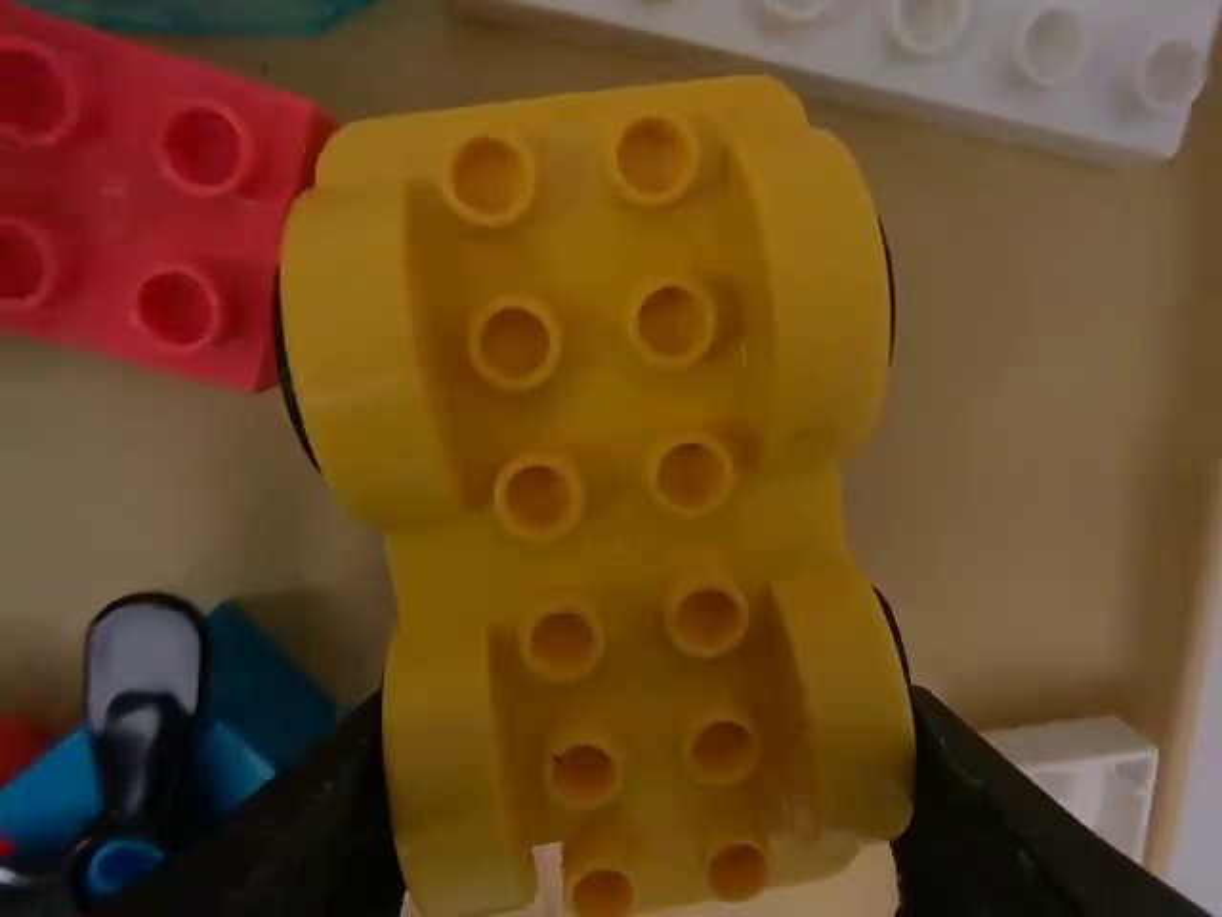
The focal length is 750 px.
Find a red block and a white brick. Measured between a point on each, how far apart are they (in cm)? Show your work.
Red block: at (230, 239), depth: about 7.7 cm
White brick: at (995, 75), depth: about 9.3 cm
Difference in the image plane: about 9.1 cm
Depth difference = 9.3 - 7.7 = 1.6 cm
Straight-line distance = sqrt(difference in the image plane^2 + depth difference^2) = sqrt(9.1^2 + 1.6^2) = 9.2 cm
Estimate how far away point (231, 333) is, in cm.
7.9
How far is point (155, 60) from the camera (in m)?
0.073
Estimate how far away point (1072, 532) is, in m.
0.119
